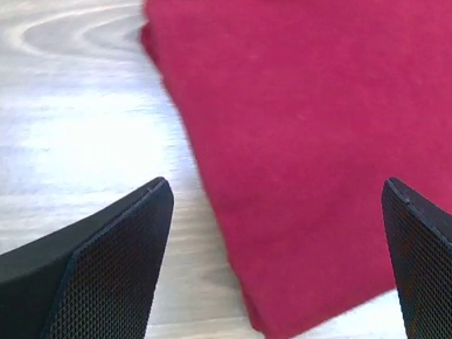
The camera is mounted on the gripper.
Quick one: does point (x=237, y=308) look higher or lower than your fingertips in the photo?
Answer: Lower
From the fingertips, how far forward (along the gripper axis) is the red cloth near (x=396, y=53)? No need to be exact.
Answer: Around 13 cm
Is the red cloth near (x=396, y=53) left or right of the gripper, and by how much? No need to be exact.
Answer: Right by 7 cm
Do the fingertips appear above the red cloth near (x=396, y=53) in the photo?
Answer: No
